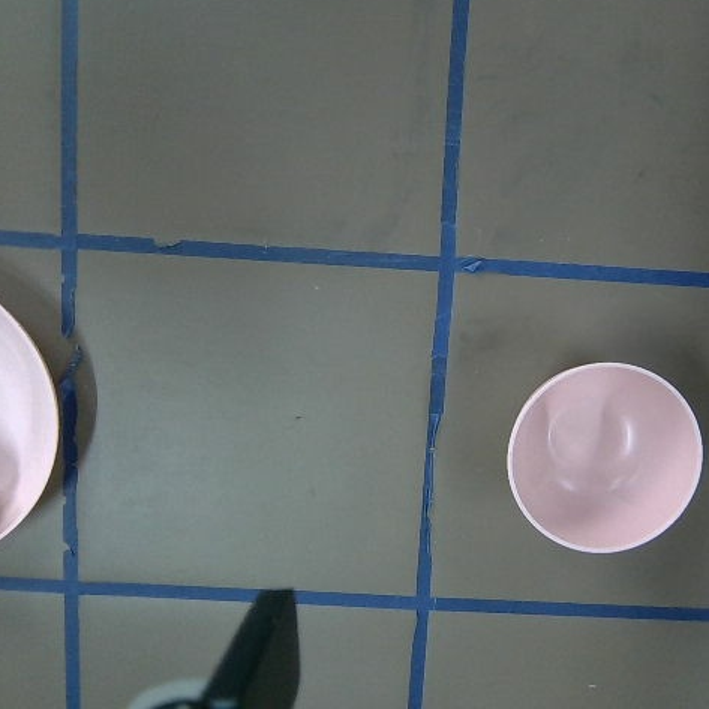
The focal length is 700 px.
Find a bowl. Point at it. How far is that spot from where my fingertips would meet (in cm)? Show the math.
Where the fingertips would meet: at (504, 602), depth: about 16.0 cm
Bowl: at (607, 456), depth: about 47.5 cm
Ahead = object depth - fingertip depth = 47.5 - 16.0 = 31.5 cm
Right of the fingertips: about 9.4 cm
Down from the fingertips: about 1.4 cm
Total distance = sqrt(ahead^2 + right^2 + down^2) = sqrt(31.5^2 + 9.4^2 + 1.4^2) = 32.9 cm
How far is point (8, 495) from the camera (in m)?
0.46
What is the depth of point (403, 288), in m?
0.46
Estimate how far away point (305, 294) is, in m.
0.46
